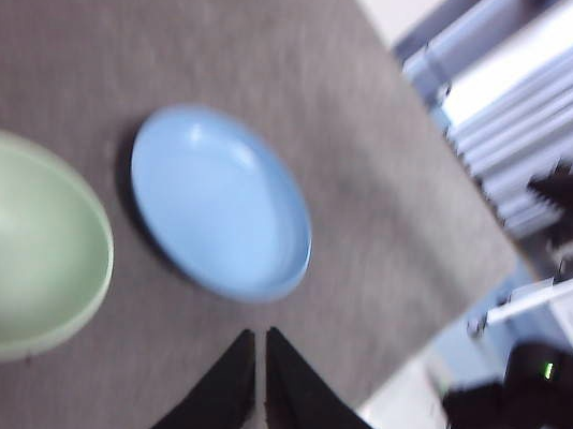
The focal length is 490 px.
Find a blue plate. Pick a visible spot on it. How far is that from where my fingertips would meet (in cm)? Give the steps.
Where the fingertips would meet: at (265, 344), depth ≈ 12.3 cm
Blue plate: at (219, 198), depth ≈ 47.1 cm
Forward = object depth - fingertip depth = 47.1 - 12.3 = 34.8 cm
Right of the fingertips ≈ -4.2 cm
Down from the fingertips ≈ -5.7 cm
Distance = √(forward² + right² + down²) = √(34.8² + (-4.2)² + (-5.7)²) = 35.5 cm
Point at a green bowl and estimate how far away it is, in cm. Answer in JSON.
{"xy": [1, 242], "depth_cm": 31.6}
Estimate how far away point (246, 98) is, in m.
0.59
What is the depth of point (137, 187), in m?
0.39
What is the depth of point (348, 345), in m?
0.50
